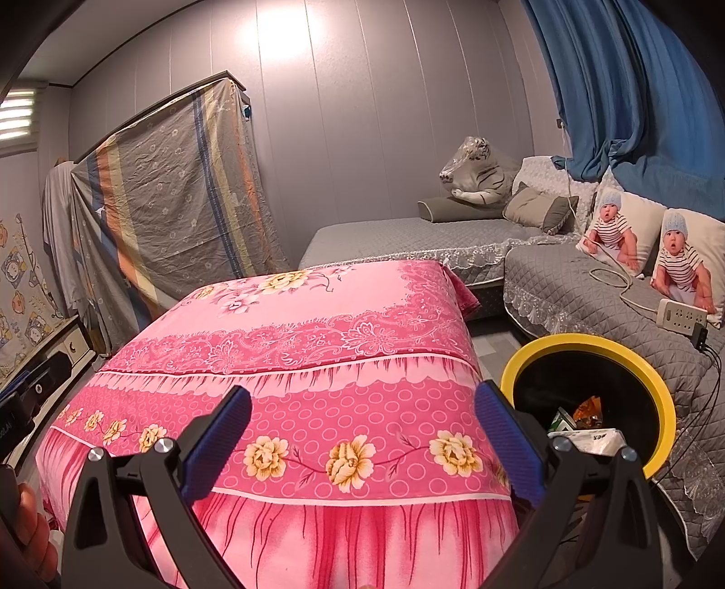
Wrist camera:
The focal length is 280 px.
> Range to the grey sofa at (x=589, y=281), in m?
In this image, the depth of the grey sofa at (x=589, y=281) is roughly 0.700 m.
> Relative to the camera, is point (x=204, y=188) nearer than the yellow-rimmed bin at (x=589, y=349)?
no
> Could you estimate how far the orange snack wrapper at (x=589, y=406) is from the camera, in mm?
Measured from the camera, the orange snack wrapper at (x=589, y=406) is 290 mm away.
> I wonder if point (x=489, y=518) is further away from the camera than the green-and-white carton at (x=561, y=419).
no
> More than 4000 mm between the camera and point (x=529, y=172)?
no
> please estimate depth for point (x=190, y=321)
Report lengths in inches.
In this image, the depth of point (x=190, y=321) is roughly 21.6 in.
